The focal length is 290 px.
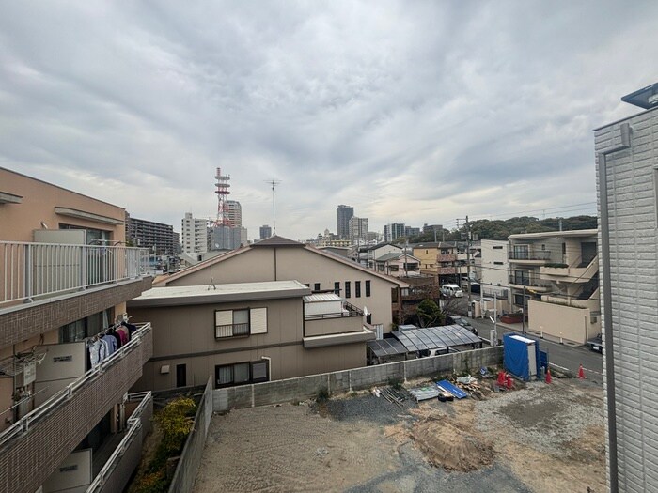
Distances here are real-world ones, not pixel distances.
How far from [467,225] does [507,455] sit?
23163mm

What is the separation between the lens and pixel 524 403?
426 inches

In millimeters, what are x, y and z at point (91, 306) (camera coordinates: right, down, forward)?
(-4228, 1072, 5238)

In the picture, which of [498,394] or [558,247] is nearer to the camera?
[498,394]

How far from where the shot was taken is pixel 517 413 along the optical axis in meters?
10.1

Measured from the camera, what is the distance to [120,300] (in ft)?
21.4

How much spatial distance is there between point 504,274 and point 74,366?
33.7 meters

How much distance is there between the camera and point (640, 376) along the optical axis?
4160 mm

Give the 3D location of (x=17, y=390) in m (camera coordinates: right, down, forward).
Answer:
(-4.76, 2.20, 4.50)

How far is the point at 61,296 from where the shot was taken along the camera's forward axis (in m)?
4.47

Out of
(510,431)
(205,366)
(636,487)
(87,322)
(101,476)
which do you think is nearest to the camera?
(636,487)

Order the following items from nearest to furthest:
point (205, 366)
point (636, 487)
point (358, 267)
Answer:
point (636, 487) → point (205, 366) → point (358, 267)

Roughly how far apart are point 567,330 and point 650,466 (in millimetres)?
19208

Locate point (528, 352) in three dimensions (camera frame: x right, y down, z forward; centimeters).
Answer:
(863, 459, 1270)

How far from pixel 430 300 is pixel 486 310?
7.34m

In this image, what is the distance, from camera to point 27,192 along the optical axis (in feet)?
16.5

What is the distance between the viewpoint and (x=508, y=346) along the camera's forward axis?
1355 centimetres

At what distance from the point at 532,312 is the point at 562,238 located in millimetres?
5954

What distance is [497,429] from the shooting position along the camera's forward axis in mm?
9133

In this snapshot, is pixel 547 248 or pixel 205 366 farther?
pixel 547 248

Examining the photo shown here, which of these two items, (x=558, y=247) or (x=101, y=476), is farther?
(x=558, y=247)

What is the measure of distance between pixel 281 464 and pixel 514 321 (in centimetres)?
2318

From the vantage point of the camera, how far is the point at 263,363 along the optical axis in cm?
1191
